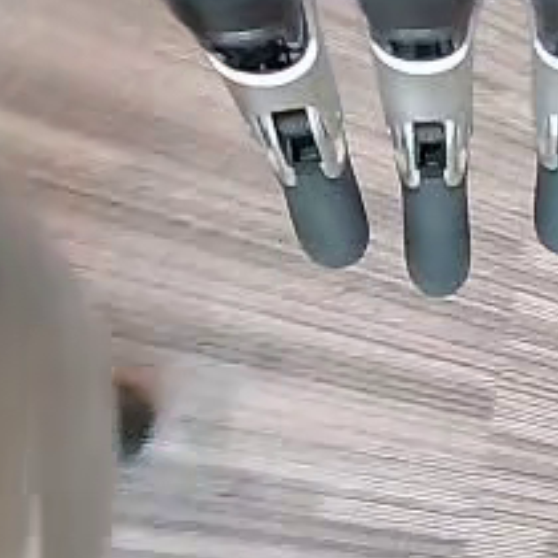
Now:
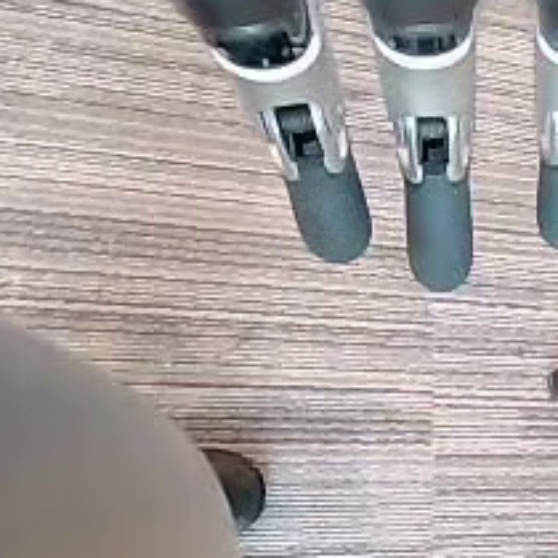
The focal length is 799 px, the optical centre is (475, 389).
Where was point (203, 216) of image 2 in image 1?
hidden
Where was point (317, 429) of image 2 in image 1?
[392, 386]
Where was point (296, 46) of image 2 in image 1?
on the gripper
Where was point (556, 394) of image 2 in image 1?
out of view
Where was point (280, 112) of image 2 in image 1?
on the gripper
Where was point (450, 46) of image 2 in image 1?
on the gripper
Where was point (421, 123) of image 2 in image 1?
on the gripper
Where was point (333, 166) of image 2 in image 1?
on the gripper
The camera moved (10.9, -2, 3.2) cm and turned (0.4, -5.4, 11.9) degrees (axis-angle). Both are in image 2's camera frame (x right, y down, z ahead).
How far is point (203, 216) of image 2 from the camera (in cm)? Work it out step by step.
In image 1: hidden, so can't triangulate
Depth: about 55.6 cm
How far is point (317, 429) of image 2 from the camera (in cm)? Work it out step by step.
In image 1: (392, 386)
Lens distortion: small
Corrected for the turn = (392, 386) rotated by (-0.4, 5.4, -11.9) degrees = (469, 401)
Parallax in x = 469 - 317 = 152 px
Pixels from centre = 469 - 475 = -6 px
Depth = (focal length * move right - pixels from centre * move ahead) / parallax = (799 * 10.9 - (-6) * 3.2) / 152 = (8709.1 - (-19.2)) / 152 = 8728.3 / 152 = 57.4 cm
